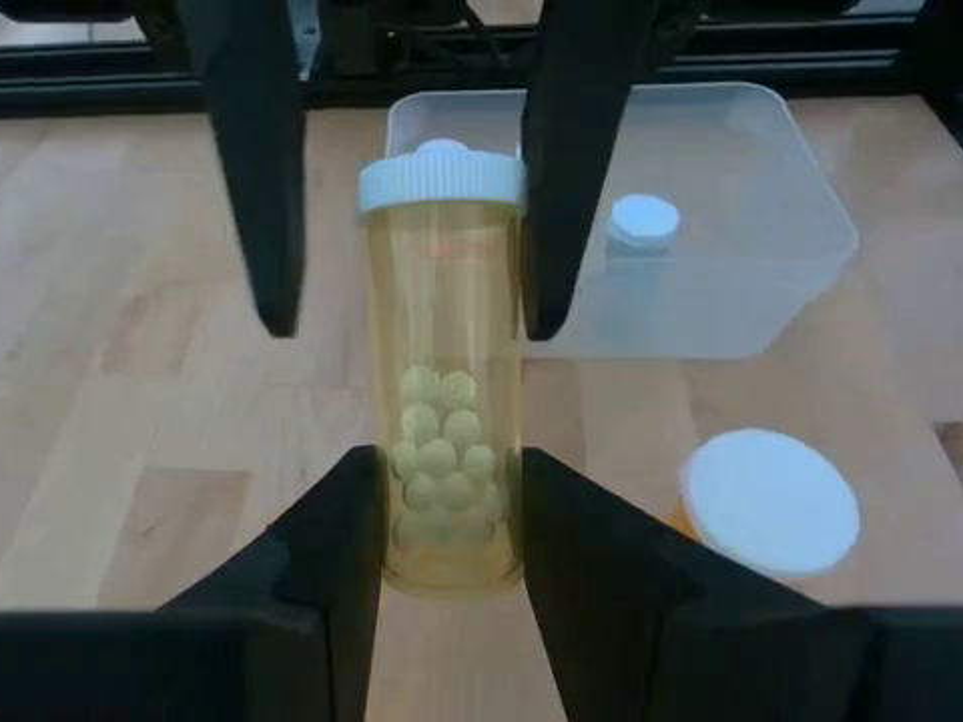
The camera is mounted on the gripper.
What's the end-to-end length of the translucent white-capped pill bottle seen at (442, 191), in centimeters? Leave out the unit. 6.5
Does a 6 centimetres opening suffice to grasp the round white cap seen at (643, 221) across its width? yes
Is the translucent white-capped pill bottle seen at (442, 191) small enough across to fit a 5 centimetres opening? yes
